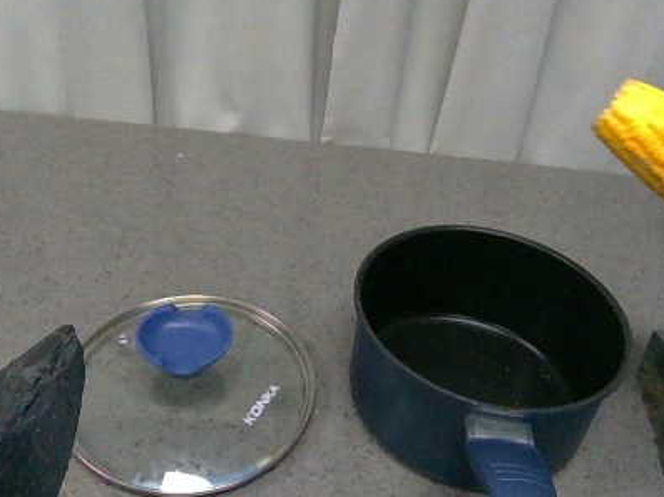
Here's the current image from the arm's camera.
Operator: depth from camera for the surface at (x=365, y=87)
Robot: 71.5 cm
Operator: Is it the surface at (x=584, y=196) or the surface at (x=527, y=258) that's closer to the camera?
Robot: the surface at (x=527, y=258)
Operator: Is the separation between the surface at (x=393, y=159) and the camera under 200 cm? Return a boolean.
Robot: true
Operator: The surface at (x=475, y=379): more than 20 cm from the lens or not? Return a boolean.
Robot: true
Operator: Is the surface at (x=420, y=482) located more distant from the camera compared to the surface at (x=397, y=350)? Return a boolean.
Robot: false
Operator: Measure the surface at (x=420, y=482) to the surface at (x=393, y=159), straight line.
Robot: 41.5 cm
